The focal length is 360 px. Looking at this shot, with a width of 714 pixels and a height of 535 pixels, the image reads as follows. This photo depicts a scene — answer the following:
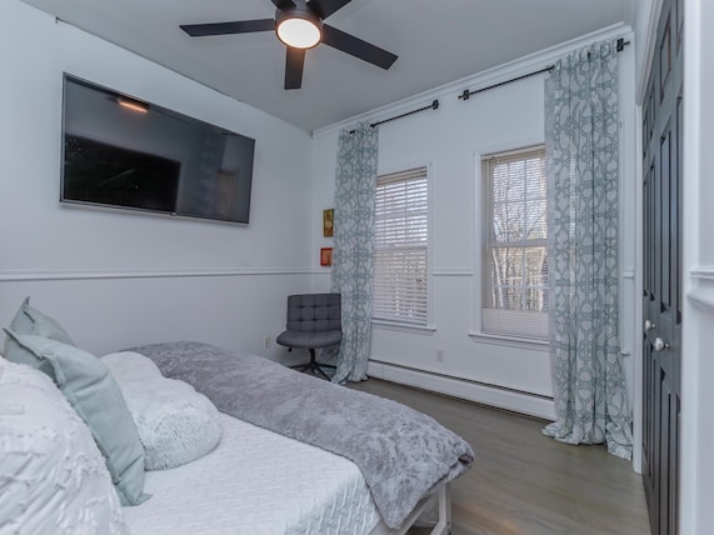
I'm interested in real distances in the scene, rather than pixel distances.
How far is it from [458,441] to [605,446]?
154cm

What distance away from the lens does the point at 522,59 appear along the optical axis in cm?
277

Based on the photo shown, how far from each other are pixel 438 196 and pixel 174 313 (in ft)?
8.36

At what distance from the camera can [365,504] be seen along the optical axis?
1150 mm

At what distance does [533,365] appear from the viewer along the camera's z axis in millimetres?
2760

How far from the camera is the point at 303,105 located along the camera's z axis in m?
3.60

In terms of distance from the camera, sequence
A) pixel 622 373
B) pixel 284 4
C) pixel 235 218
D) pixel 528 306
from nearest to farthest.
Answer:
pixel 284 4 → pixel 622 373 → pixel 528 306 → pixel 235 218

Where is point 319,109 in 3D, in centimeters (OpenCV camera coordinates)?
(-39, -164, 368)

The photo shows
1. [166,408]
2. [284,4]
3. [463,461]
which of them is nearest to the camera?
[166,408]

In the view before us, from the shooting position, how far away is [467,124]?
3.11m

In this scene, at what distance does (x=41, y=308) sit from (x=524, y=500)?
122 inches

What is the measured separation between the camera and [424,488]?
1229mm

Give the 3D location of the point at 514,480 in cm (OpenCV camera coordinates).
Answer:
(86, 116, 194)

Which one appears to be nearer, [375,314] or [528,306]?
[528,306]

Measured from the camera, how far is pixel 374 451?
4.00ft

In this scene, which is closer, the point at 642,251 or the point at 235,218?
the point at 642,251

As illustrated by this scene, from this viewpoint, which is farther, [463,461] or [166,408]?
[463,461]

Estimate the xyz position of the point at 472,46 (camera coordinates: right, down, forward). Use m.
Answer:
(0.86, -1.65, 2.65)

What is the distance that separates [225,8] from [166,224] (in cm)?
167

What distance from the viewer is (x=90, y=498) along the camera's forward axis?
67 centimetres

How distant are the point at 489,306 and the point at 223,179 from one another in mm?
2644

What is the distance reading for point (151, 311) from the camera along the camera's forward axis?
2.89 meters

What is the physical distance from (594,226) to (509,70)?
1.44 m
